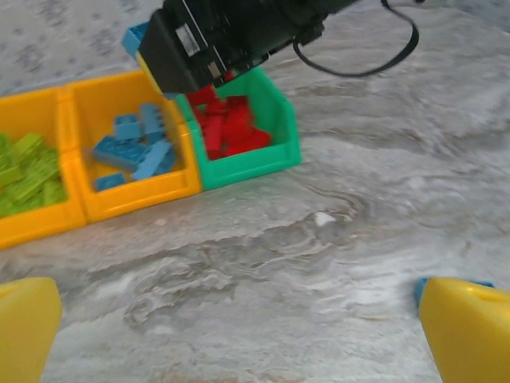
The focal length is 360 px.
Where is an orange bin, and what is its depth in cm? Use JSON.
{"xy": [97, 101], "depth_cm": 46.2}
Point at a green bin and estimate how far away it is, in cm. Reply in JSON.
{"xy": [273, 111], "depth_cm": 44.1}
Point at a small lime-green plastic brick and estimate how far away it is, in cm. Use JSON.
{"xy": [54, 191], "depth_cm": 39.6}
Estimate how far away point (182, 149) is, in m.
0.39
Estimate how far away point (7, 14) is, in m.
0.52
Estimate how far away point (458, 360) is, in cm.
7.8
